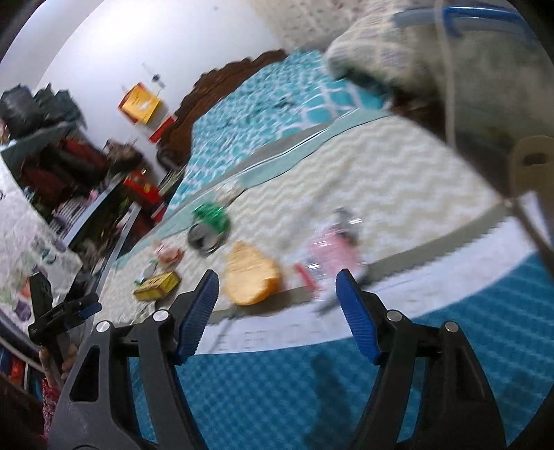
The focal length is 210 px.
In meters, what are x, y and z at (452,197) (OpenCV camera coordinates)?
(0.176, -0.027, 0.161)

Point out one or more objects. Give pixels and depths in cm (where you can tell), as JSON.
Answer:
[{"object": "yellow peel", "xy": [250, 277], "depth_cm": 24.0}, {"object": "pink wrapper", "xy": [334, 254]}]

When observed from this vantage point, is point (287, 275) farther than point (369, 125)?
No

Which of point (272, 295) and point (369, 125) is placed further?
point (369, 125)

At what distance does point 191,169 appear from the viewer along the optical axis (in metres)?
1.05

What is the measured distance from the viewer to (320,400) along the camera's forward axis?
0.12m

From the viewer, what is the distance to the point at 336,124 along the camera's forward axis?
1.323ft

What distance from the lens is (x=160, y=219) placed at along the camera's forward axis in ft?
6.43

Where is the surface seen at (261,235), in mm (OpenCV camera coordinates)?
(-22, 17, 309)

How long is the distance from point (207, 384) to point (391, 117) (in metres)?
0.48

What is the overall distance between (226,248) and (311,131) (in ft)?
1.09

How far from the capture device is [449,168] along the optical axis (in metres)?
0.18

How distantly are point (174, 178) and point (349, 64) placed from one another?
1950 mm

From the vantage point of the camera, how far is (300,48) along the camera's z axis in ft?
5.22

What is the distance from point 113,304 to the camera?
0.53 meters

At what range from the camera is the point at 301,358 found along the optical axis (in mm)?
153

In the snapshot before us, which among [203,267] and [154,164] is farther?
[154,164]

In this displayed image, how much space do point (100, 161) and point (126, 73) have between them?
1.06m
